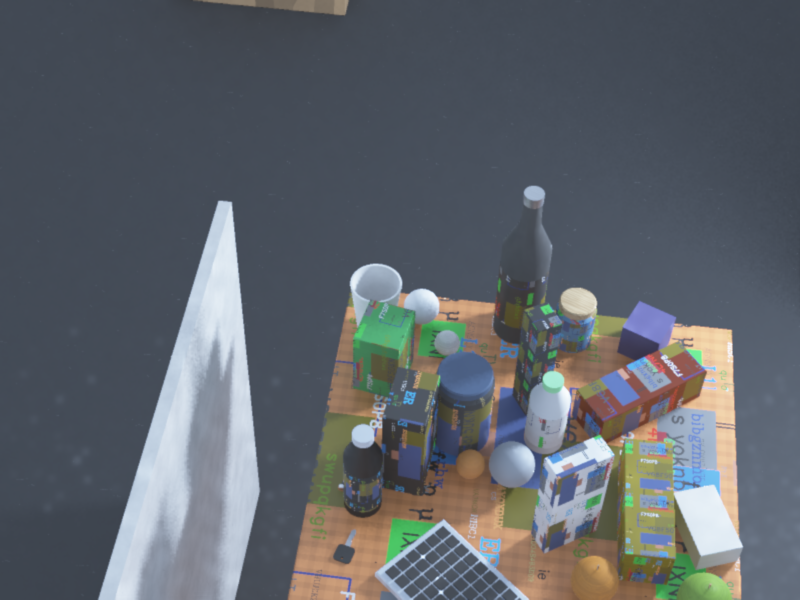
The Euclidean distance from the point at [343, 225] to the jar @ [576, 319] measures 4 feet.
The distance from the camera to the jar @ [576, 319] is 7 feet.
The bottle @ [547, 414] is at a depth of 7 feet.
